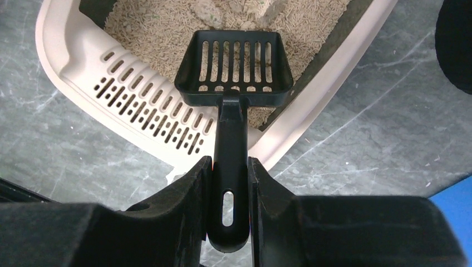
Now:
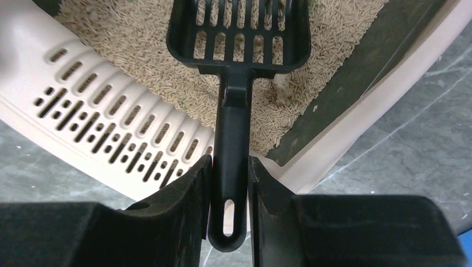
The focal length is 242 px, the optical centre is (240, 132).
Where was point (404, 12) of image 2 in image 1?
[353, 18]
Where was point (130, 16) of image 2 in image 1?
[154, 27]
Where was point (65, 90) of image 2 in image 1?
[113, 79]
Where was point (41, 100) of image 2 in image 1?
[98, 86]
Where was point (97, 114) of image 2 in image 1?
[134, 96]
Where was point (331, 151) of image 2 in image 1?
[295, 117]
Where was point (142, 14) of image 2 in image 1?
[162, 26]
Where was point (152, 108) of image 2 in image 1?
[170, 92]
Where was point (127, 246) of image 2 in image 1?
on the gripper
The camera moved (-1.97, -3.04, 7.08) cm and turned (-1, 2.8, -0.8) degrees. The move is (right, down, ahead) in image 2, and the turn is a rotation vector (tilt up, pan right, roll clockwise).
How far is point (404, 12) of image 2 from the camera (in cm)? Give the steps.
Same point in image 1: (353, 18)
Lens distortion: small
Corrected for the turn = (353, 18) rotated by (1, -2.8, 0.8) degrees = (341, 17)
Shift in x = 341 - 404 = -63 px
Pixels from centre = 341 - 240 = 101 px
Depth = (focal length × move right - pixels from centre × move ahead) / shift = (242 × (-1.97) - 101 × 7.08) / (-63) = (-476.74 - 715.08) / (-63) = -1191.82 / (-63) = 18.9 cm
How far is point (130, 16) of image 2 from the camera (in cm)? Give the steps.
Same point in image 1: (154, 27)
Lens distortion: small
Corrected for the turn = (154, 27) rotated by (1, -2.8, 0.8) degrees = (141, 19)
Shift in x = 141 - 130 = 11 px
Pixels from centre = 141 - 240 = -99 px
Depth = (focal length × move right - pixels from centre × move ahead) / shift = (242 × (-1.97) - (-99) × 7.08) / 11 = (-476.74 - (-700.92)) / 11 = 224.18 / 11 = 20.4 cm
